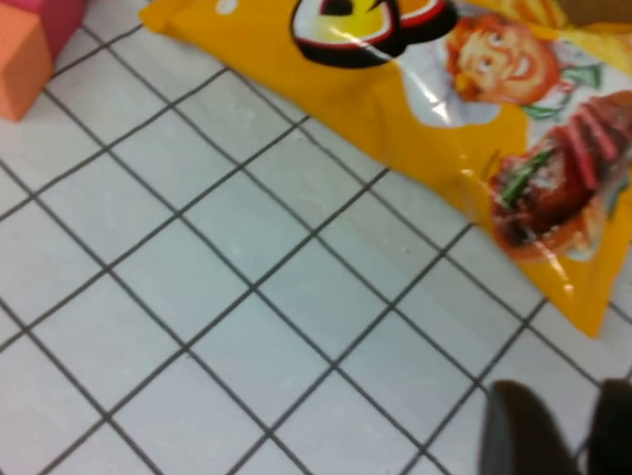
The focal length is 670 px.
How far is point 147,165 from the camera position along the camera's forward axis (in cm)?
30.6

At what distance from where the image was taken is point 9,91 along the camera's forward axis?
28.9 centimetres

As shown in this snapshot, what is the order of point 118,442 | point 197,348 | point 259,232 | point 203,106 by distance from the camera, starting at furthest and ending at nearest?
point 203,106, point 259,232, point 197,348, point 118,442

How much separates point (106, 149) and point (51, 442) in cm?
13.1

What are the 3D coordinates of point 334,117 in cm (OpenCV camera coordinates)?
(0.9, -5.6, 31.5)

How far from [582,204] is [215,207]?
0.155 meters

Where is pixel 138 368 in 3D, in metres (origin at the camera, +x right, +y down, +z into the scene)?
(-0.070, 0.051, 0.261)

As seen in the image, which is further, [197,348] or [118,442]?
[197,348]

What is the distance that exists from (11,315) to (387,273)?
0.518ft

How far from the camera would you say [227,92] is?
13.17 inches

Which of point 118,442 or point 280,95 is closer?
point 118,442

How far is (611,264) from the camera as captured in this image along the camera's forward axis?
29.0 centimetres

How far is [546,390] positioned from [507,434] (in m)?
0.211

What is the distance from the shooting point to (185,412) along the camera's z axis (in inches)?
10.09

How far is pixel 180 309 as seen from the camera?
276mm

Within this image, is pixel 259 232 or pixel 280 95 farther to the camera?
pixel 280 95

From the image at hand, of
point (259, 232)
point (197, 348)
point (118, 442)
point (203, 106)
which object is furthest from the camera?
point (203, 106)

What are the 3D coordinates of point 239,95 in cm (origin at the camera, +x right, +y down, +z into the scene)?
(-3.8, -7.1, 33.5)

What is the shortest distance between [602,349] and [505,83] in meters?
0.127

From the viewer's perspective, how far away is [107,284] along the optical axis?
0.275 m

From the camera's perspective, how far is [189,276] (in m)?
0.283

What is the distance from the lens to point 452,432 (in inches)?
10.73

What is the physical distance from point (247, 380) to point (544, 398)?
126mm
